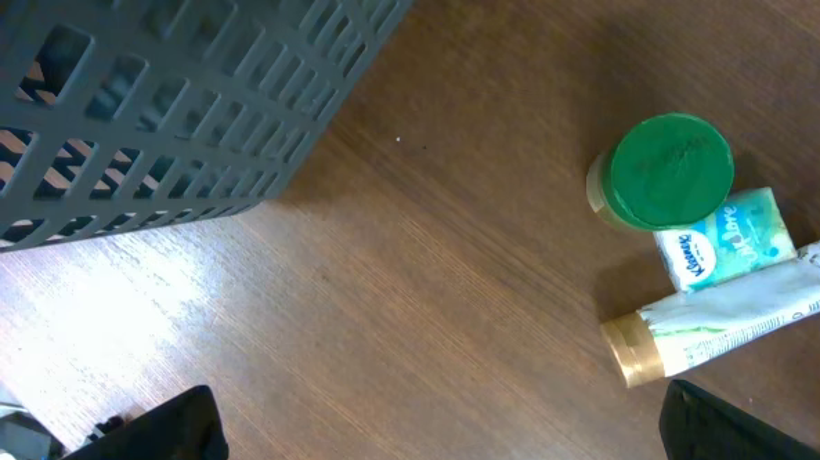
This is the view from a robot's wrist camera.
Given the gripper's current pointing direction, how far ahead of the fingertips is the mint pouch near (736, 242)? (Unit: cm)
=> Approximately 19.9 centimetres.
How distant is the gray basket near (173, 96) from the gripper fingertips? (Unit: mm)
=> Approximately 172 millimetres.
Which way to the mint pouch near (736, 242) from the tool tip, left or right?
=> Right.
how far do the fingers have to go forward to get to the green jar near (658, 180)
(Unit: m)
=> Approximately 0.173 metres.
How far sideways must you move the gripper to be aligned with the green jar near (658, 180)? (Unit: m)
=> Right by 0.121 metres.
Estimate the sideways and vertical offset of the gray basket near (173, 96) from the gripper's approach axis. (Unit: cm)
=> Left by 11.1 centimetres; up by 4.8 centimetres.
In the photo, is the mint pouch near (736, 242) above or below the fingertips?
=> Above.
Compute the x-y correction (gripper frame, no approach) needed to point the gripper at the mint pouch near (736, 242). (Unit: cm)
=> Right by 19.4 centimetres; down by 5.4 centimetres.
